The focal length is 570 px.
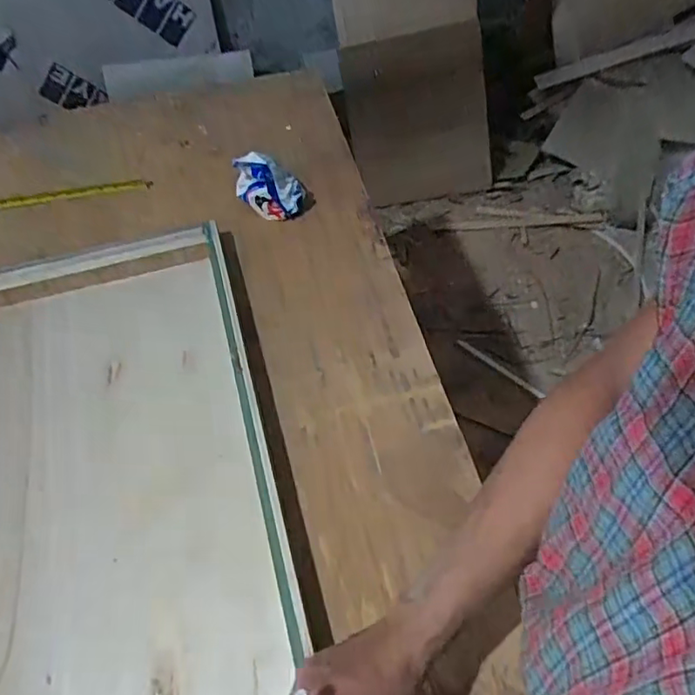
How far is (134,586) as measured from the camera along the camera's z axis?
0.582m

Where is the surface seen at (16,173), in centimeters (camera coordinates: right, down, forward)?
(-59.0, -31.0, 102.6)

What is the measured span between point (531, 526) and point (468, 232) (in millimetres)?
1655

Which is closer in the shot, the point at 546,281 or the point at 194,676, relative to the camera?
the point at 194,676

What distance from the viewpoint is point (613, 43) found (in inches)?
81.19

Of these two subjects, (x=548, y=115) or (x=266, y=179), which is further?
(x=548, y=115)

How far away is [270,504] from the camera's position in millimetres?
599

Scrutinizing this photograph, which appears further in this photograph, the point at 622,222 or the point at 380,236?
the point at 622,222

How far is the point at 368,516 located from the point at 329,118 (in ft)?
2.678

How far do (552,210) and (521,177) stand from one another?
197 millimetres

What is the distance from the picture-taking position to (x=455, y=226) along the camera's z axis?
6.495 ft

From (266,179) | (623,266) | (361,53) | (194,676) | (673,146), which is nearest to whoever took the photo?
(194,676)

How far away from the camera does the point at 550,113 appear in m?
2.063

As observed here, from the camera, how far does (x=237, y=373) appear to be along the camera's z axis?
0.678 metres

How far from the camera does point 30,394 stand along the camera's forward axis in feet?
2.366

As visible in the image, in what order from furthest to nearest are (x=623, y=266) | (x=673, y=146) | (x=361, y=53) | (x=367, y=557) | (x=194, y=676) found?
(x=361, y=53) > (x=673, y=146) > (x=623, y=266) > (x=367, y=557) > (x=194, y=676)

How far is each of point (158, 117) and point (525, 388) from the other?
1.116m

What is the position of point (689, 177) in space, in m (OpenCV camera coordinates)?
(0.177, -0.088, 0.297)

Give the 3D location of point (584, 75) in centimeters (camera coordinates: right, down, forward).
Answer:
(84.6, -97.0, 204.8)

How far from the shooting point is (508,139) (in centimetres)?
205.5

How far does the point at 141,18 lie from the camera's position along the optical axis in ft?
7.117

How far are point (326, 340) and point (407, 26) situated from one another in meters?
1.908

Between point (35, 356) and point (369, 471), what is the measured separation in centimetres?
46.3
